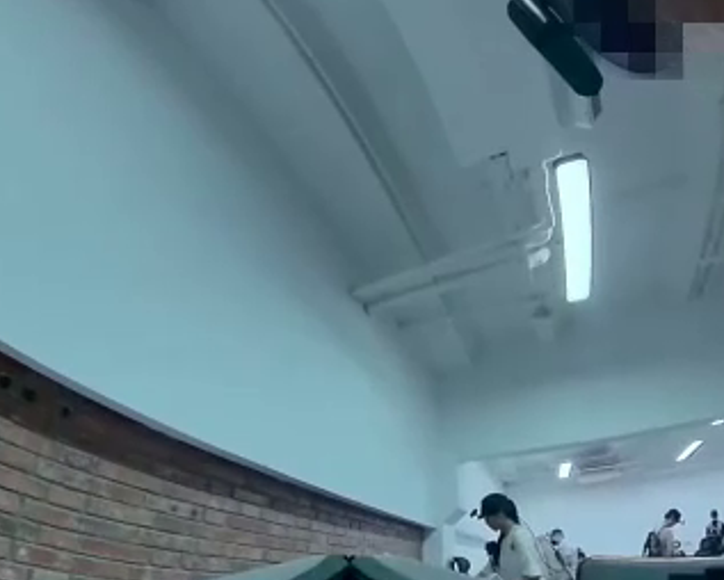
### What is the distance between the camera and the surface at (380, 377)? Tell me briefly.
Maybe 2.52 m.

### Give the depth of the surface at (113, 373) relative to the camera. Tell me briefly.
0.86 m from the camera.

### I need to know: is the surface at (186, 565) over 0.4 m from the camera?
yes

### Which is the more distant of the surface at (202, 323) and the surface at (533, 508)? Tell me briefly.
I think the surface at (533, 508).

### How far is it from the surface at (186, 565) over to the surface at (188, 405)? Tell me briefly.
Close to 0.59 m.

